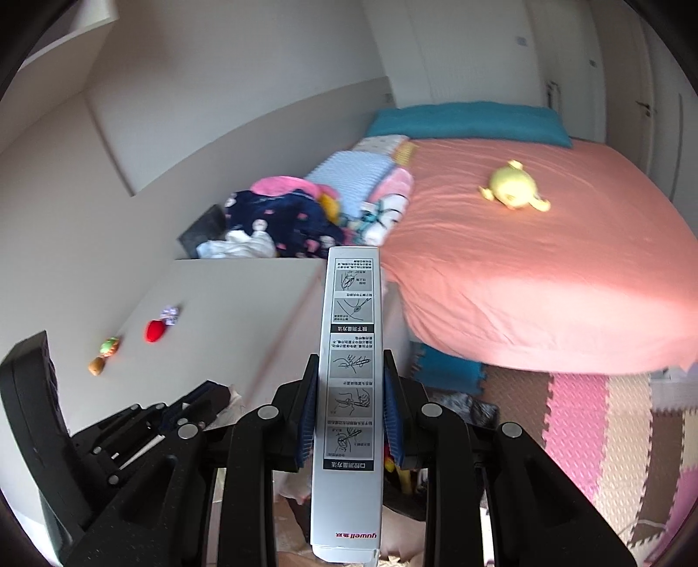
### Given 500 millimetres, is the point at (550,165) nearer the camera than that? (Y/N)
N

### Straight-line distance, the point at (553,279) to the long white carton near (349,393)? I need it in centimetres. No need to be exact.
Approximately 74 centimetres.

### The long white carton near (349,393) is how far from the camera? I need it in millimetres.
105 millimetres.

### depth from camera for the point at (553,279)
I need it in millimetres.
Estimated at 584 millimetres.

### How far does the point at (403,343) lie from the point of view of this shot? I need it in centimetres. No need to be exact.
Roughly 90 centimetres from the viewpoint.

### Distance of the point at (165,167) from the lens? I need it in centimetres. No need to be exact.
54 centimetres, roughly.

